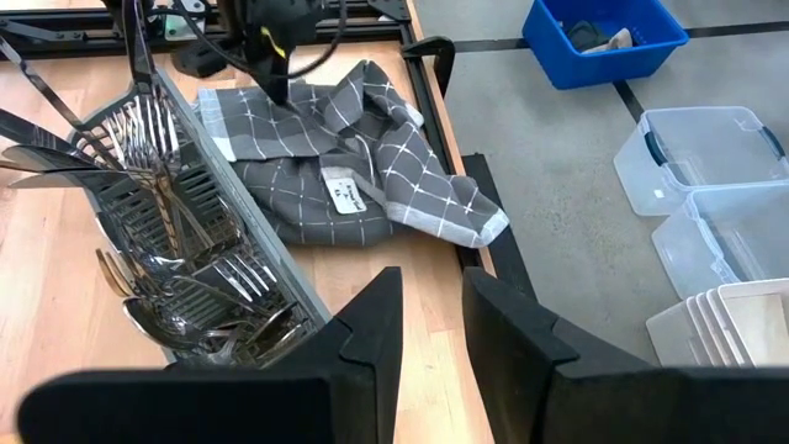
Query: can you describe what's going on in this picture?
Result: a dark gripper is reaching in over a work surface that holds a slatted basket full of cutlery and a crumpled patterned cloth. off to the right, a blue bin and some clear containers sit on a grey floor. part of another dark device with a cable shows at the top.
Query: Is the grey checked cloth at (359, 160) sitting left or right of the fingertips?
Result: Left.
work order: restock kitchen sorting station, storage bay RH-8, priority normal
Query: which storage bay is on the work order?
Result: the work order lists storage bay RH-8.
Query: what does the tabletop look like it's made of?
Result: it looks like it's made of light-coloured wood.
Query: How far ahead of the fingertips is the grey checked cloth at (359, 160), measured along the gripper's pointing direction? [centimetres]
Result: 36.9 cm.
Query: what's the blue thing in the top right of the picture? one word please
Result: bin
